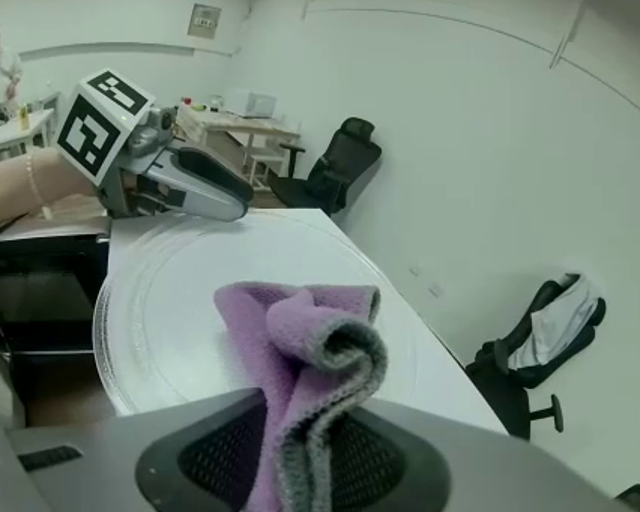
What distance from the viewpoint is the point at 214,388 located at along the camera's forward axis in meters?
0.113

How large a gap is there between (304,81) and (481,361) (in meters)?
3.056

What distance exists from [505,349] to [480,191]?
98.7 cm

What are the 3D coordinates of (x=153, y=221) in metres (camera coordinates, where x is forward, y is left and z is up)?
(0.200, 0.169, 0.039)

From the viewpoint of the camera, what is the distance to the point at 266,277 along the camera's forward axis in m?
0.194

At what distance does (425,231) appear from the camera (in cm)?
169.0

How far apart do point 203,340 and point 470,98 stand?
1.929m

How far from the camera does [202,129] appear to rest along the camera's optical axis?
1.605 metres

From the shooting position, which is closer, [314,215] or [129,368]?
[129,368]

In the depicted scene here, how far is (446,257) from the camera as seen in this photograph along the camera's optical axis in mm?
1586

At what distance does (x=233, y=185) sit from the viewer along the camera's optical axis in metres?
0.249

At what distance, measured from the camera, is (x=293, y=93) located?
2489 millimetres

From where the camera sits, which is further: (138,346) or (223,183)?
(223,183)

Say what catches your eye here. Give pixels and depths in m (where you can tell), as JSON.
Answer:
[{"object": "plate", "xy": [169, 319], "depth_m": 0.134}, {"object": "cloth", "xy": [293, 335]}]

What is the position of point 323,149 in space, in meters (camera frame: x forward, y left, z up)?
(2.333, -0.049, 1.134)

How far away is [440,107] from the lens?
55.68 inches

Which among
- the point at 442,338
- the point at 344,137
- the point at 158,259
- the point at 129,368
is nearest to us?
the point at 129,368

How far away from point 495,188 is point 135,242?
174.8 centimetres
